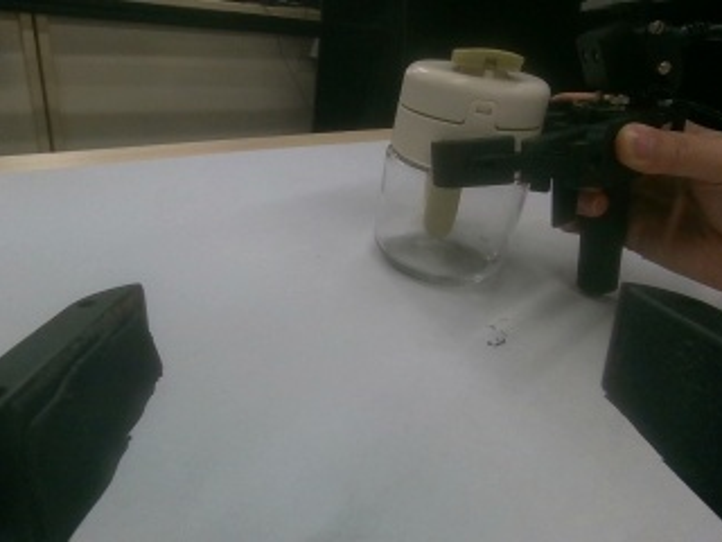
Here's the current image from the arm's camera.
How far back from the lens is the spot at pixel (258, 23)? 146.5cm
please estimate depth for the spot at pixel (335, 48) 151.6cm
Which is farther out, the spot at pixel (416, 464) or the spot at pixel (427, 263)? The spot at pixel (427, 263)
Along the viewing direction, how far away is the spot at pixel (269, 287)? 26.0cm
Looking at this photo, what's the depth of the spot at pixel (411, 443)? 18.5cm
